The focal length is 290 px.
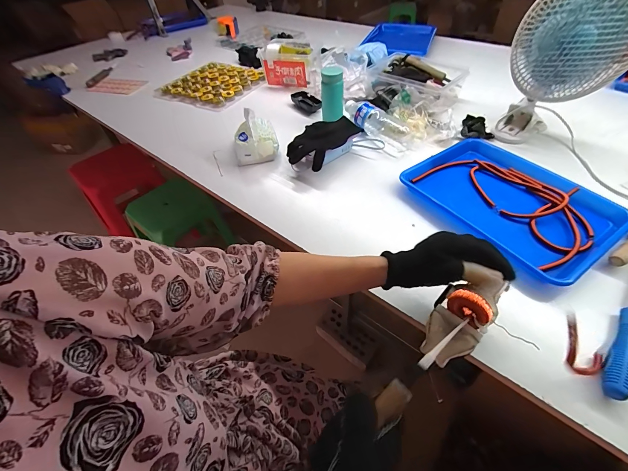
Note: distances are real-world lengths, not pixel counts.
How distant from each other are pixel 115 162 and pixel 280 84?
805 mm

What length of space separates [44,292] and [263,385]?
0.440 meters

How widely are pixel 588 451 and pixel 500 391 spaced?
0.618 feet

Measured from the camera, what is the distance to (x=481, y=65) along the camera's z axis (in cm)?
117.9

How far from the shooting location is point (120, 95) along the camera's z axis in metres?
1.024

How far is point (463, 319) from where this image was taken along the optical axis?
317 mm

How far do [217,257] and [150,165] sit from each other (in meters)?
1.164

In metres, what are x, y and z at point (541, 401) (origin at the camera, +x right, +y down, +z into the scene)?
(0.270, 0.197, 0.349)

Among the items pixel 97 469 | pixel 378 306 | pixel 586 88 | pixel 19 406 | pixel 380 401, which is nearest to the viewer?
pixel 19 406

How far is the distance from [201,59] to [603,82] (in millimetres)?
1323

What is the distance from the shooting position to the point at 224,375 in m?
0.515

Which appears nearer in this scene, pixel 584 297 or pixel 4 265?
pixel 4 265

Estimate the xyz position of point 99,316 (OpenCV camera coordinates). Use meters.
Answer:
(-0.136, 0.052, 0.186)

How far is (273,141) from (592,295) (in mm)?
656

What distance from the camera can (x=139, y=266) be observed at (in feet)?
0.719

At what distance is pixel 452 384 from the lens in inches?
29.57

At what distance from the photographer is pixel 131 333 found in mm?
206

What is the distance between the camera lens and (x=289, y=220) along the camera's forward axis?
2.098 feet

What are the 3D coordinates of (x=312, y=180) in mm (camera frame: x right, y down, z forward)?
(-4, -125, 667)

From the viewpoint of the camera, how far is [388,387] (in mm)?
295

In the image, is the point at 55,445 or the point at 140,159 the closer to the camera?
the point at 55,445

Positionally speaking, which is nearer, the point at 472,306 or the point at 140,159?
the point at 472,306

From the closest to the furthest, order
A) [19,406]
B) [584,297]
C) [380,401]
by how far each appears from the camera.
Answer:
[19,406] → [380,401] → [584,297]
